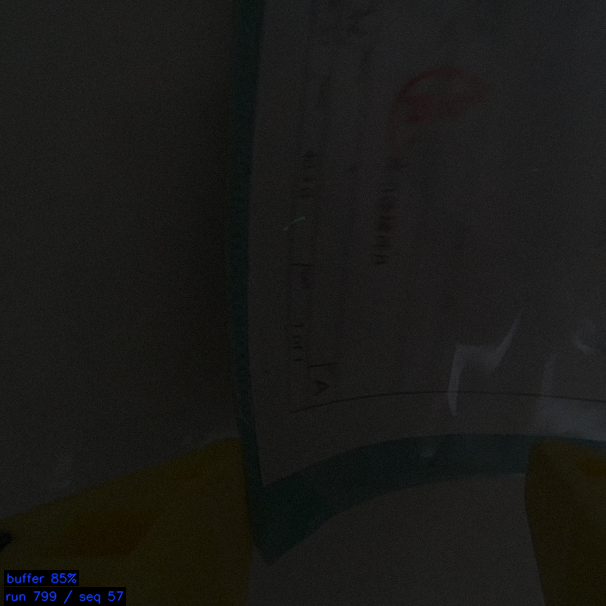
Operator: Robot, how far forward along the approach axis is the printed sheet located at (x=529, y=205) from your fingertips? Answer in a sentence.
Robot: Moving straight along its axis, the tool tip reaches the level of the printed sheet located at (x=529, y=205) after 4.8 centimeters.
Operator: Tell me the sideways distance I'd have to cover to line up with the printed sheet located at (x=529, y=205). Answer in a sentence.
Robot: The left/right gap between the gripper fingers and the printed sheet located at (x=529, y=205) measures 3.0 centimeters to the right.
